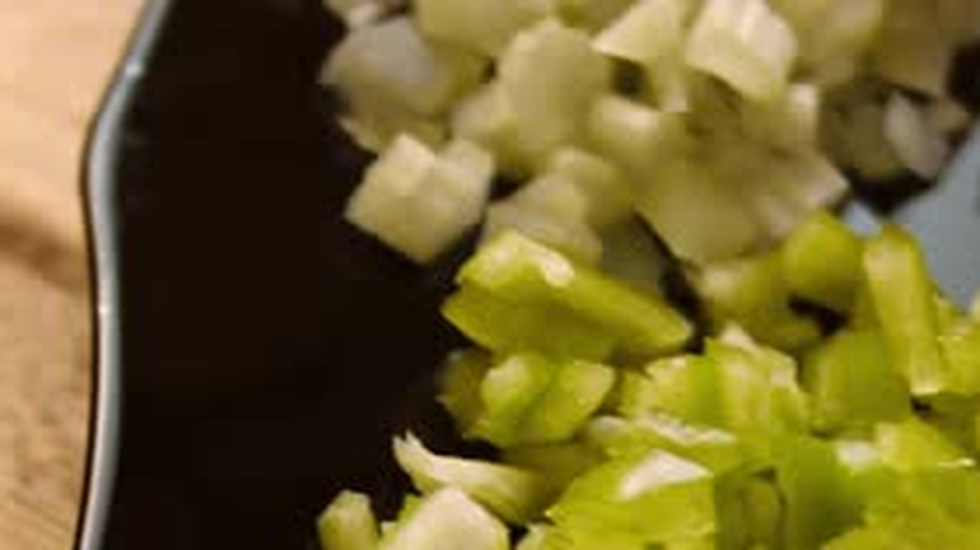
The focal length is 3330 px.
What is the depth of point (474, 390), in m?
0.334
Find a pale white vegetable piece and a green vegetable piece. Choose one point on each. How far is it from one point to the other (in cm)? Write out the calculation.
Pale white vegetable piece: pixel (425, 197), depth ≈ 34.8 cm
Green vegetable piece: pixel (575, 296), depth ≈ 32.9 cm
Gap in the image plane ≈ 1.8 cm
Depth gap = 34.8 - 32.9 = 1.9 cm
Straight-line distance = √(gap in the image plane² + depth gap²) = √(1.8² + 1.9²) = 2.6 cm
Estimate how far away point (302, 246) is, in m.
0.351
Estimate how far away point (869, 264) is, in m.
0.328
